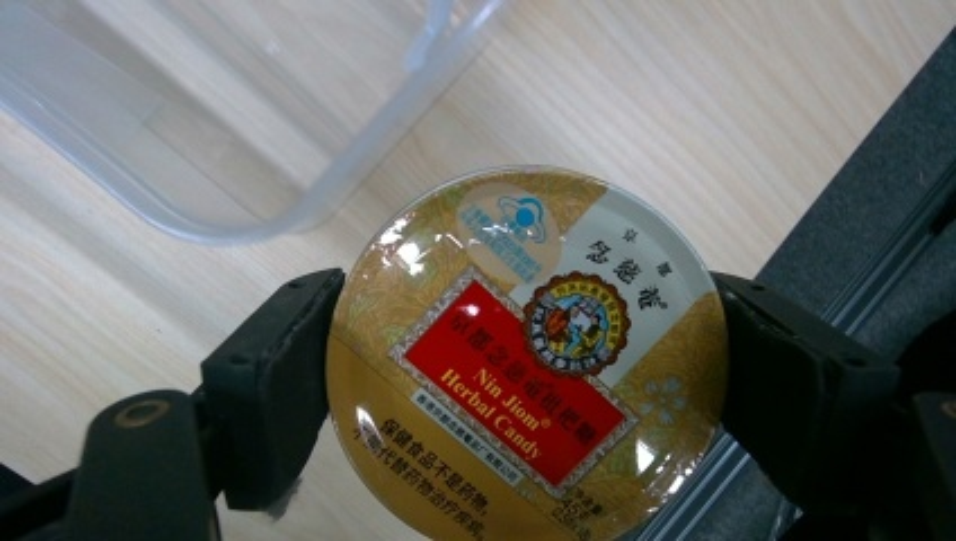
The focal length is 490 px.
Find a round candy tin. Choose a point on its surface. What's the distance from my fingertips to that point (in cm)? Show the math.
Where the fingertips would meet: pixel (515, 298), depth ≈ 11.2 cm
Round candy tin: pixel (528, 336), depth ≈ 7.1 cm
Ahead = object depth - fingertip depth = 7.1 - 11.2 = -4.1 cm
Right of the fingertips ≈ -0.1 cm
Down from the fingertips ≈ 0.3 cm
Total distance = sqrt(ahead^2 + right^2 + down^2) = sqrt((-4.1)^2 + (-0.1)^2 + 0.3^2) = 4.1 cm
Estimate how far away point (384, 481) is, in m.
0.073
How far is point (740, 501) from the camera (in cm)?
113.4
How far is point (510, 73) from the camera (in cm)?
25.9
